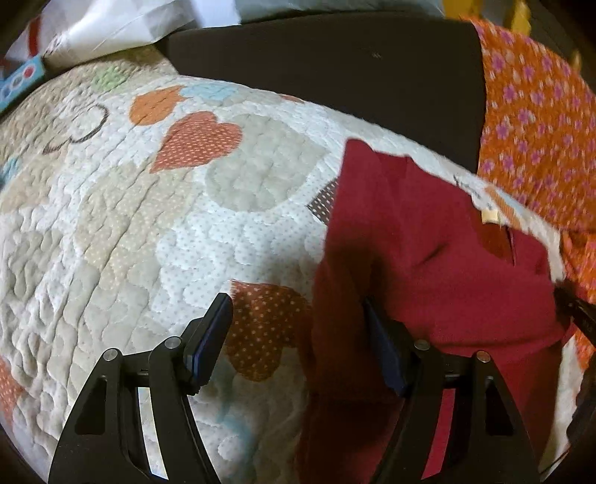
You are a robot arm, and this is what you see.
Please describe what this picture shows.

The picture shows black gripper fingers positioned over a dark red garment that lies on a pale, patterned quilted cover, with an orange floral fabric and a dark surface behind it.

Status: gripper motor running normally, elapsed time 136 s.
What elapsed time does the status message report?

The status message reports an elapsed time of 136 s.

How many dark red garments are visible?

There is one dark red garment visible.

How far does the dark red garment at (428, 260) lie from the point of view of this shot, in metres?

0.155 m.

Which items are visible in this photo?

Visible are a dark red garment, a pale quilted cover with coloured shapes, an orange floral fabric, a dark surface and black gripper fingers.

